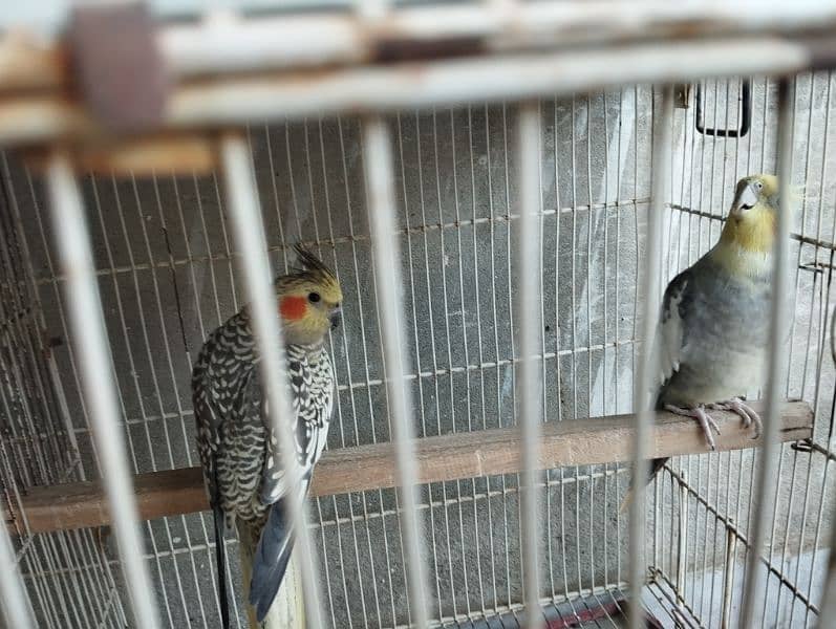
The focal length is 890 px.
straight-line distance the yellow-faced cockatiel at 252,429 to the spot at 792,416 ... 297 mm
nearer the camera, the spot at 131,49 or the yellow-faced cockatiel at 252,429 ... The spot at 131,49
the spot at 754,238 distance from lens ... 497 mm
the spot at 504,506 range from camera ... 697 mm
direct distance the spot at 504,506–the spot at 754,238 ... 303 mm
depth of the spot at 792,416 ... 483 mm
